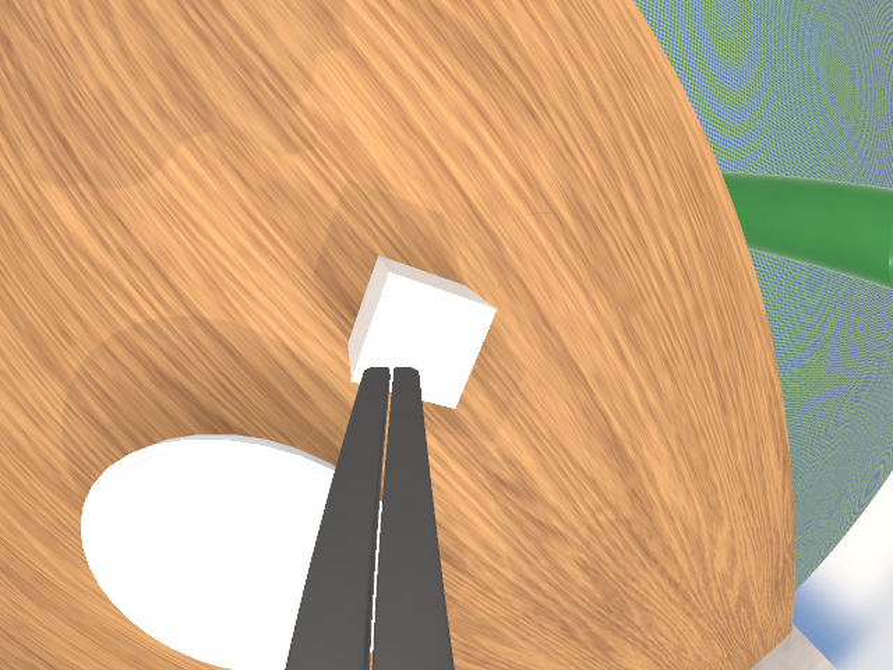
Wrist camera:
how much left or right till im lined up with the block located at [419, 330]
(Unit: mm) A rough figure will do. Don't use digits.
Right four millimetres.
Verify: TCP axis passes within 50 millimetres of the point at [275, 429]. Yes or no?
No.
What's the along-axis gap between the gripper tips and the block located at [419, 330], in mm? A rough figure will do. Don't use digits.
Thirty-four millimetres.
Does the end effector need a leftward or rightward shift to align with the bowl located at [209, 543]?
Left.
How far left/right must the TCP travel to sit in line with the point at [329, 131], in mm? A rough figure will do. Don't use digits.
Left twenty-eight millimetres.
